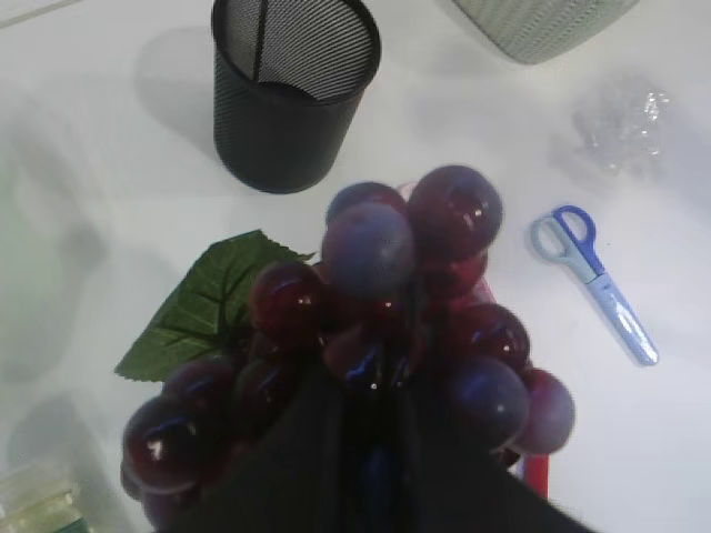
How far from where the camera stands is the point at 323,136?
0.956 feet

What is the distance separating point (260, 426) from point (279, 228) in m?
0.23

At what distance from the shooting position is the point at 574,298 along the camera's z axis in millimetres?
377

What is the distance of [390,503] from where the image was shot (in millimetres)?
97

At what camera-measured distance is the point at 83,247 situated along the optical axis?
30.4 cm

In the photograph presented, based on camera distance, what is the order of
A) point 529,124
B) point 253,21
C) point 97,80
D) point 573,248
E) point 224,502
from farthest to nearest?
1. point 529,124
2. point 573,248
3. point 97,80
4. point 253,21
5. point 224,502

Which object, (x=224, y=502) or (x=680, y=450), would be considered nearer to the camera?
(x=224, y=502)

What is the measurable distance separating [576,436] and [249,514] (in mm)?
327

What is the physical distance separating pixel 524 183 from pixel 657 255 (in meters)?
0.11

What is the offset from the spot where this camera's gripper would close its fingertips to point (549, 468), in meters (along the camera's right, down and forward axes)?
(0.114, 0.101, 0.211)

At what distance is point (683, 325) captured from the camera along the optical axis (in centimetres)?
39.2

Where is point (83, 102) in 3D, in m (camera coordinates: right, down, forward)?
(-0.164, -0.088, 0.333)

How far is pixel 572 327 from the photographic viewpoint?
0.37m

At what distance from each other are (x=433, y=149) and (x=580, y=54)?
17.4 centimetres

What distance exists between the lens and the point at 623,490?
1.114ft

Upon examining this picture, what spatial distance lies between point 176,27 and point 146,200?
0.417 ft

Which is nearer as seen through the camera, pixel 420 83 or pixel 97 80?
pixel 97 80

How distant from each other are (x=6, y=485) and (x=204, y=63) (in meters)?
0.26

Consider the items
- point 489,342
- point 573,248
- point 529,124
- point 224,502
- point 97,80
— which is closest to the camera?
point 224,502

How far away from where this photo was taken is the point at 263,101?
259mm

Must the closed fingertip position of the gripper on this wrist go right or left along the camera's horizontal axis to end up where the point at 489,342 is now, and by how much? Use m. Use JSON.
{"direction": "right", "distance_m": 0.027}

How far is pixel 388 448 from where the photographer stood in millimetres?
101

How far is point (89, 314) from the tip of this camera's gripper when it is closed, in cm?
22.5

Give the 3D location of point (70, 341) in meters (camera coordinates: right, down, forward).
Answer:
(-0.149, 0.049, 0.287)

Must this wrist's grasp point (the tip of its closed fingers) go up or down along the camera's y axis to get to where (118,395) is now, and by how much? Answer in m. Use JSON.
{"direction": "down", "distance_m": 0.045}

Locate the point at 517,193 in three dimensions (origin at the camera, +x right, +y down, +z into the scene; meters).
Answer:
(0.116, -0.039, 0.394)

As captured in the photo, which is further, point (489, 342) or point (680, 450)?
point (680, 450)
